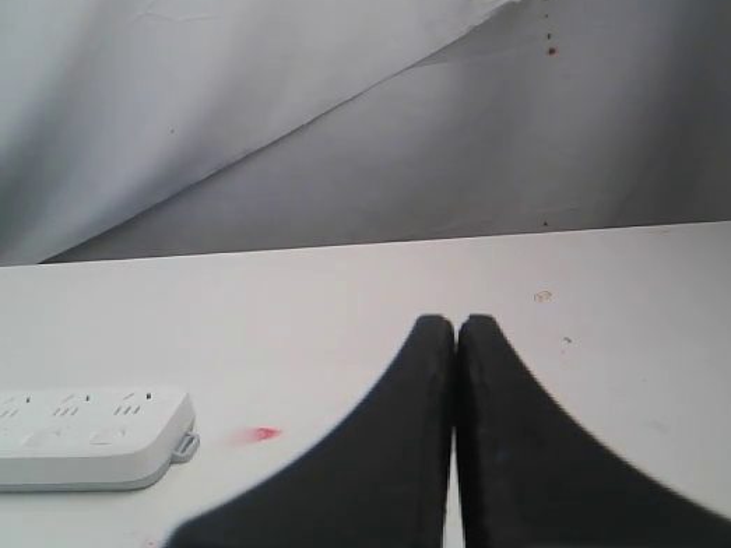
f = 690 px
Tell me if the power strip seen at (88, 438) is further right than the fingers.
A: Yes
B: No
B: No
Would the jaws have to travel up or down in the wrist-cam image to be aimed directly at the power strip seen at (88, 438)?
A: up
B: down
B: down
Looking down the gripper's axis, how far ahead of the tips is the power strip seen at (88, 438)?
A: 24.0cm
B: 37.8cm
A: 24.0cm
